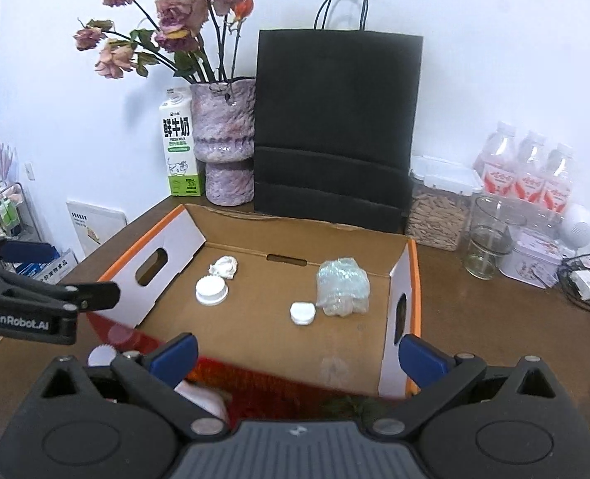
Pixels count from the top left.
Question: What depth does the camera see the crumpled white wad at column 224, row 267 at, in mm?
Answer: 403 mm.

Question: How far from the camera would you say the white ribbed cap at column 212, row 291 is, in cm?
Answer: 36.6 cm.

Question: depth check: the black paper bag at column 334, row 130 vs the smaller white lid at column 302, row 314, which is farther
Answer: The black paper bag.

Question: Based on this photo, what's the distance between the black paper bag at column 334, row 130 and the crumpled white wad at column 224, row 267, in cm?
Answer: 25.8 cm.

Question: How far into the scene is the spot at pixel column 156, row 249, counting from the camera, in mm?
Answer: 393 mm.

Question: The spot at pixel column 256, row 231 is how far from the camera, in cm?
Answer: 43.8 cm.

